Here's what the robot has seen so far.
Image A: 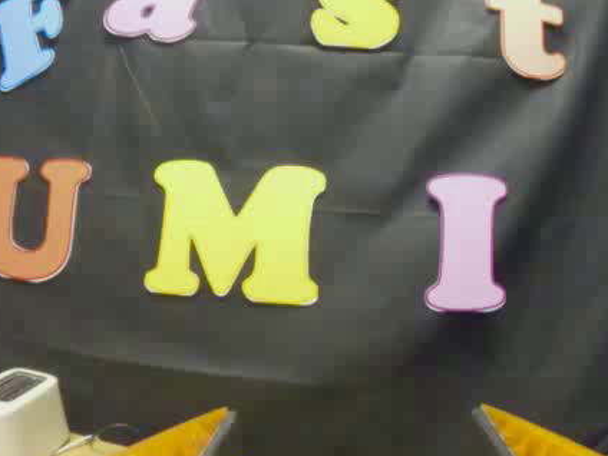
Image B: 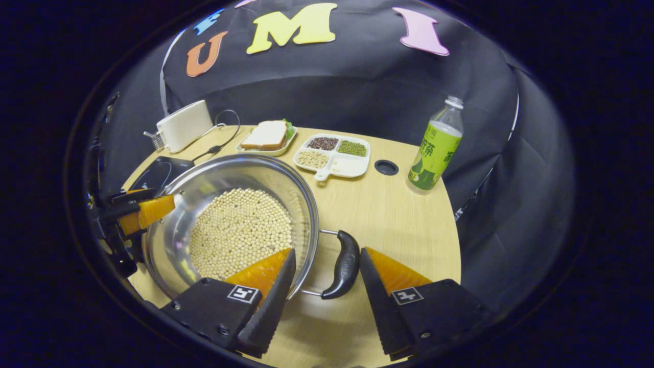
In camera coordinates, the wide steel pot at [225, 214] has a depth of 239mm.
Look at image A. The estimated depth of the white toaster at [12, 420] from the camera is 594mm.
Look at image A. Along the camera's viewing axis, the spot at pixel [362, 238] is 911mm out.
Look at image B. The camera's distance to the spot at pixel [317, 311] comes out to 148mm.
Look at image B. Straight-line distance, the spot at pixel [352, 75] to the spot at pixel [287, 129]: 302mm.
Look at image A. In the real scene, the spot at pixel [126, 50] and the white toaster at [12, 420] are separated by 896mm, point to point.
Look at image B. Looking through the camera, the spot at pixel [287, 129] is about 419mm away.
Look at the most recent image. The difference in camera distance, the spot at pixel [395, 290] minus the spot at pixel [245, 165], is -173mm.
